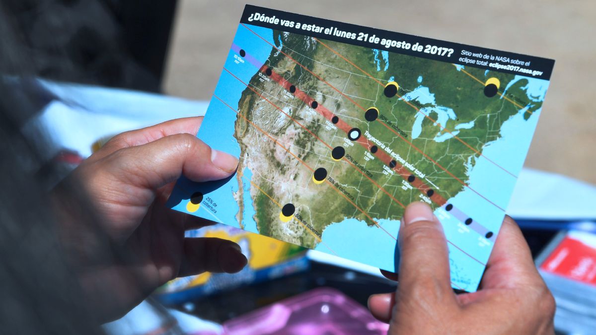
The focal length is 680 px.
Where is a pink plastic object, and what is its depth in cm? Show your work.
Location: (308, 316)
Endpoints: (223, 323), (388, 325)
Size in pixels = √((388 − 223)² + (325 − 323)²) = 165 px
True size ≈ 11.8 cm
Depth = focal length × true size ÷ size in pixels = 680 × 11.8 ÷ 165 = 48.6 cm
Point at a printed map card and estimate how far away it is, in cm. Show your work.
Location: (366, 136)
Endpoints: (202, 130), (527, 145)
Size in pixels = √((527 − 202)² + (145 − 130)²) = 325 px
True size ≈ 16.2 cm
Depth = focal length × true size ÷ size in pixels = 680 × 16.2 ÷ 325 = 33.9 cm
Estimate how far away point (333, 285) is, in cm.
52.2
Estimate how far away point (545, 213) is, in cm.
54.8
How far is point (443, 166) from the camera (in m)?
0.34
